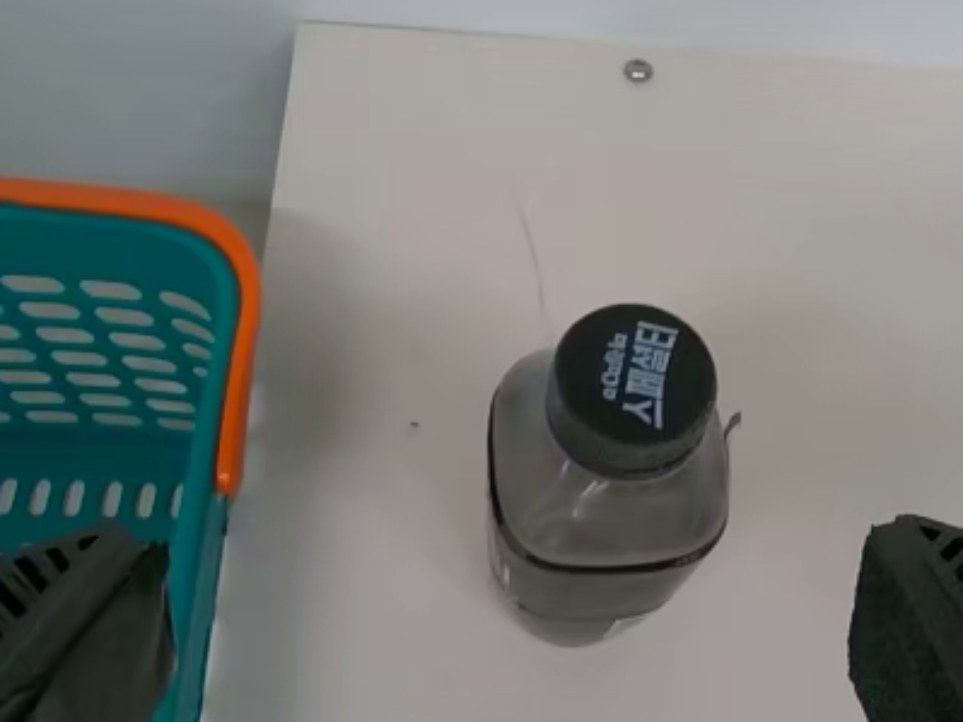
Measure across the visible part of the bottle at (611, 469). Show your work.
Actual size ≈ 6.5 cm
Edge pixels: (486, 469), (730, 469)
Apparent size = 730 - 486 = 244 px
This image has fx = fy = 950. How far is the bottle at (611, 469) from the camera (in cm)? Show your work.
Distance = focal length · actual size / apparent size = 950 · 6.5 / 244 = 25.3 cm
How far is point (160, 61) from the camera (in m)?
0.483
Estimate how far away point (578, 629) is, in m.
0.325
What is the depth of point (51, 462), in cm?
51.4
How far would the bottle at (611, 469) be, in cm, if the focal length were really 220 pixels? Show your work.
Distance = focal length · actual size / apparent size = 220 · 6.5 / 244 = 5.9 cm
